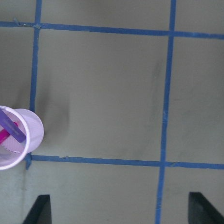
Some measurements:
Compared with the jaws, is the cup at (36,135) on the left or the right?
Left.
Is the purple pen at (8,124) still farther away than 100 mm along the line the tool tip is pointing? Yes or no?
Yes.
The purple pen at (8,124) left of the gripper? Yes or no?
Yes.
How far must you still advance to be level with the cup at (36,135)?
19.6 cm.
